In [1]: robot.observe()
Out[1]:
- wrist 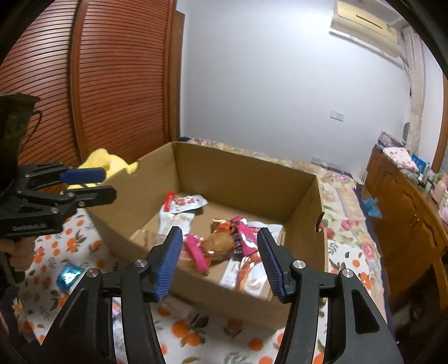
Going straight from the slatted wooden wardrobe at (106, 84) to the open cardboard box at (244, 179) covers 0.851 meters.
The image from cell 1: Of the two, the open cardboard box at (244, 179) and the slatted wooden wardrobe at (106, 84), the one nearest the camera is the open cardboard box.
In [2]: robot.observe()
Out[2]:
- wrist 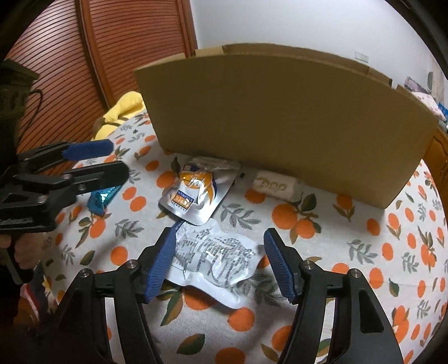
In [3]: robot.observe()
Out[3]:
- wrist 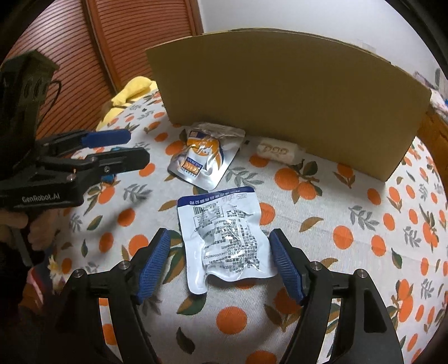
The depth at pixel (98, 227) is 0.146 meters.
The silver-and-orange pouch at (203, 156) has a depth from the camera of 0.163 meters.
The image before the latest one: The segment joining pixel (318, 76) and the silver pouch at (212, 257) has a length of 0.143 meters.
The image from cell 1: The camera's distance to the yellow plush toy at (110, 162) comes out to 0.588 meters.
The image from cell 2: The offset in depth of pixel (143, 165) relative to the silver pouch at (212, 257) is 0.107 meters.
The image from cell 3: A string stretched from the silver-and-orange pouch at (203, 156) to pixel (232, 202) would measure 0.055 meters.
